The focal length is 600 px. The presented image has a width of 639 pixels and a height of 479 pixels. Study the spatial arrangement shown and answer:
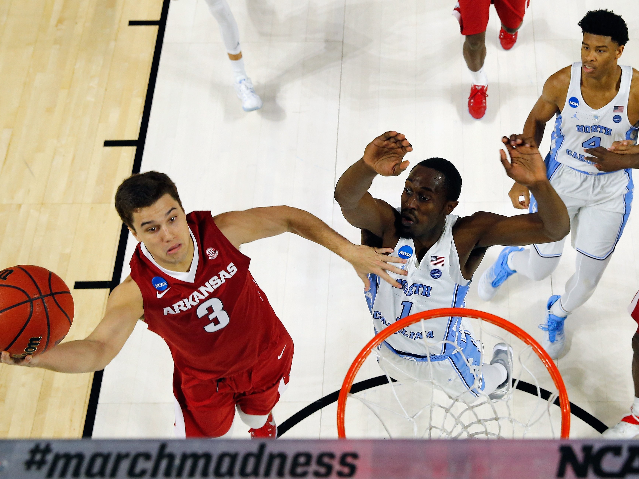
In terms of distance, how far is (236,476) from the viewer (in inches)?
28.5

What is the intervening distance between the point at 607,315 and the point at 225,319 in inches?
110

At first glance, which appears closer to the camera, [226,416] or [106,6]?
[226,416]

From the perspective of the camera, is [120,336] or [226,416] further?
[226,416]

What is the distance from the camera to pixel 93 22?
6.11m

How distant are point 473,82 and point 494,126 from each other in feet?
1.40

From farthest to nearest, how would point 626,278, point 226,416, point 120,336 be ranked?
point 626,278, point 226,416, point 120,336

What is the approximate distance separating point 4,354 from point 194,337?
838mm

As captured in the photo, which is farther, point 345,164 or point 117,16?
point 117,16

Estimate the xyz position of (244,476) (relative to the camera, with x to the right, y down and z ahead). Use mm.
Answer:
(-91, 289, 727)

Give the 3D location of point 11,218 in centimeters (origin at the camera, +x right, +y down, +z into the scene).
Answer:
(-257, -17, 499)

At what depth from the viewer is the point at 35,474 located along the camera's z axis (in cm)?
73

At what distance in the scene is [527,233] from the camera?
9.16 feet

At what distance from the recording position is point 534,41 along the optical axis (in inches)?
218

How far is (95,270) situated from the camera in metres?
4.72

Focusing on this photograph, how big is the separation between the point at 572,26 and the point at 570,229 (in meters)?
2.79

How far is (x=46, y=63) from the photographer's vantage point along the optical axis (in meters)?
5.88

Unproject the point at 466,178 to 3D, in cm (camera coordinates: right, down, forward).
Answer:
(119, -50, 482)

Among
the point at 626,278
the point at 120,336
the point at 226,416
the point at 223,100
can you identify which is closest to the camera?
the point at 120,336

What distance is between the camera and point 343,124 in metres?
5.24

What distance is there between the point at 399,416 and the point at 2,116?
14.8 ft

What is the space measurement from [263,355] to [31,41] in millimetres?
4643

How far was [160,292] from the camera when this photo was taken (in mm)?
2774
